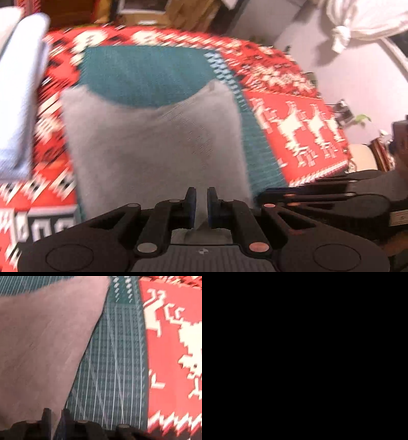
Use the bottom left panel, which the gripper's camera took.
- farther one between the dark green gridded cutting mat located at (115, 358) and point (177, 282): Point (177, 282).
- Euclidean distance point (163, 384) to the dark green gridded cutting mat located at (115, 358): 65 mm.
- estimated depth of point (157, 386): 212 mm.
